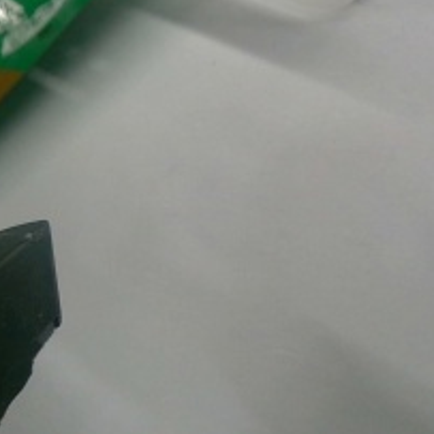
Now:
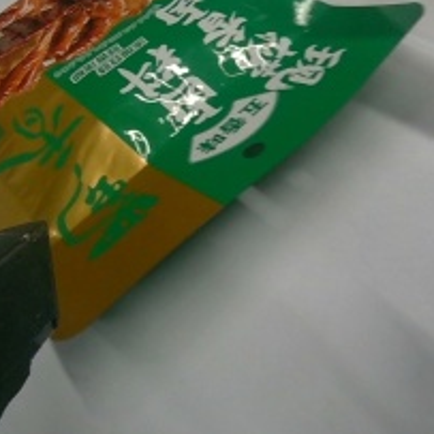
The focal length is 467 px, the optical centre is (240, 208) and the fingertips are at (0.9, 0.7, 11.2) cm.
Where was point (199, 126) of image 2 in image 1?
[9, 30]
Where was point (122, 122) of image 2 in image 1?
out of view
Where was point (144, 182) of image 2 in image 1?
out of view
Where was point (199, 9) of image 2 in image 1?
out of view
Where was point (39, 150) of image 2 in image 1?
out of view
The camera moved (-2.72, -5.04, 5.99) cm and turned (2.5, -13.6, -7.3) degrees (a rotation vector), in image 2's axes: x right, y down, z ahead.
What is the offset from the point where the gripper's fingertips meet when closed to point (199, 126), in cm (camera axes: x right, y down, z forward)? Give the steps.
Same point in image 1: (9, 30)
Lens distortion: small
Without the rotation = (9, 30) rotated by (-2.5, 13.6, 7.3) degrees = (157, 47)
Disparity in y = 47 - 126 = -79 px
Pixels from centre = 47 - 208 = -161 px
Depth = (focal length * move down - pixels from centre * move ahead) / disparity = (467 * (-5.04) - (-161) * 5.99) / (-79) = (-2353.68 - (-964.39)) / (-79) = -1389.29 / (-79) = 17.6 cm
Right of the camera = (x - centre x) * depth / focal length = (199 - 240) * 17.6 / 467 = -1.5 cm
Down from the camera = (y - centre y) * depth / focal length = (126 - 208) * 17.6 / 467 = -3.1 cm
From the fingertips = (right, down, depth) - fingertips = (-1.5, -3.1, 17.6) - (0.9, 0.7, 11.2) = (-2.4, -3.8, 6.4) cm
If I closed now, would that point be between the fingertips? no
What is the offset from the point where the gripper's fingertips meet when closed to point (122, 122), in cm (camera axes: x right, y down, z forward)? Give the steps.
Same point in image 1: out of view, so can't triangulate
Depth ~ 18.3 cm
Right of the camera = (x - centre x) * depth / focal length = (122 - 240) * 18.3 / 467 = -4.6 cm
Down from the camera = (y - centre y) * depth / focal length = (122 - 208) * 18.3 / 467 = -3.4 cm
From the fingertips = (right, down, depth) - fingertips = (-4.6, -3.4, 18.3) - (0.9, 0.7, 11.2) = (-5.5, -4.1, 7.1) cm
If I closed now, would that point be between the fingertips? no
